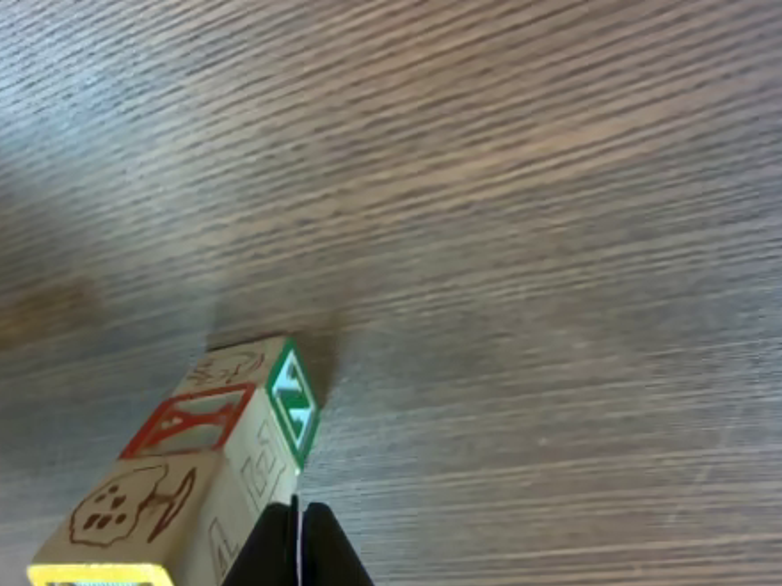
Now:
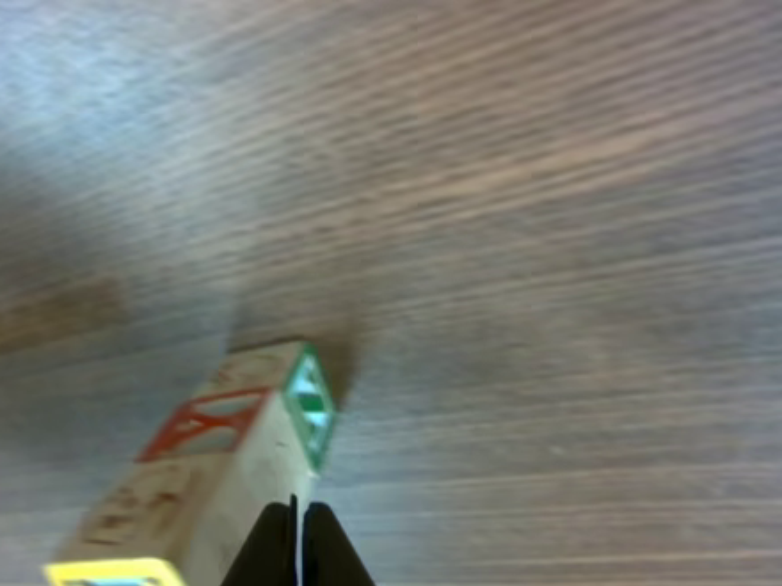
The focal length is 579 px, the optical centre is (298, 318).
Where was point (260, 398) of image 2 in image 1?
[244, 395]
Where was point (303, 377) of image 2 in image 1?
[285, 373]
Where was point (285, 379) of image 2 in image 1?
[268, 374]
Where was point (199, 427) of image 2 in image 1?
[182, 424]
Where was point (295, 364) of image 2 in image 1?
[279, 360]
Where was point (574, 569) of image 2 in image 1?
[561, 561]
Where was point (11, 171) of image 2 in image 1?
out of view
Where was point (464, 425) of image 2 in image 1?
[449, 418]
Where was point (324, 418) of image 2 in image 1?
[307, 414]
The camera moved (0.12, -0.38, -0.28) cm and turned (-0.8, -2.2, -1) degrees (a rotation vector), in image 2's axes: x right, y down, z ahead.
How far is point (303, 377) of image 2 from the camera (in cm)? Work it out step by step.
Same point in image 1: (285, 373)
Lens distortion: small
Corrected for the turn = (285, 373) rotated by (0.8, 2.2, 1) degrees = (306, 365)
Shift in y = 365 - 377 = -12 px
Pixels from centre = 365 - 318 = 47 px
Depth = (focal length * move down - pixels from centre * move ahead) / shift = (579 * (-0.38) - 47 * (-0.28)) / (-12) = (-220.02 - (-13.16)) / (-12) = -206.86 / (-12) = 17.2 cm
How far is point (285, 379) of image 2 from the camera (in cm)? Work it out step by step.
Same point in image 1: (268, 374)
Lens distortion: small
Corrected for the turn = (268, 374) rotated by (0.8, 2.2, 1) degrees = (289, 365)
Shift in y = 365 - 379 = -14 px
Pixels from centre = 365 - 318 = 47 px
Depth = (focal length * move down - pixels from centre * move ahead) / shift = (579 * (-0.38) - 47 * (-0.28)) / (-14) = (-220.02 - (-13.16)) / (-14) = -206.86 / (-14) = 14.8 cm
